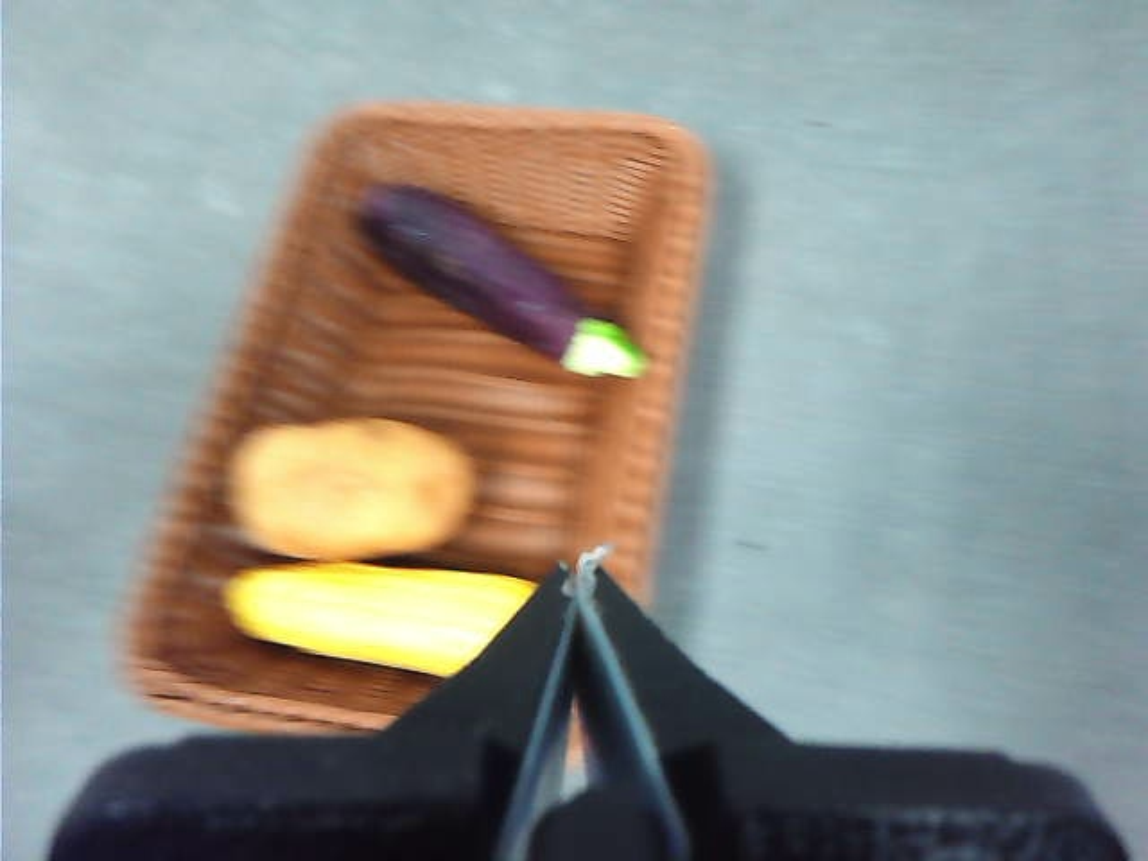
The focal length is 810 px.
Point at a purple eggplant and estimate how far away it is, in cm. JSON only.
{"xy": [476, 269], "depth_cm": 37.1}
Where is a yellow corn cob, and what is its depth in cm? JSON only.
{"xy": [379, 616], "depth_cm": 31.3}
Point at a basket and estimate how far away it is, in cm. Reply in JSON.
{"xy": [307, 343], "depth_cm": 38.0}
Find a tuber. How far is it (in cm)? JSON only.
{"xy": [350, 487], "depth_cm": 31.4}
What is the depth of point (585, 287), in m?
0.417
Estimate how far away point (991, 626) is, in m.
0.344
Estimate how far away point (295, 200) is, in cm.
38.1
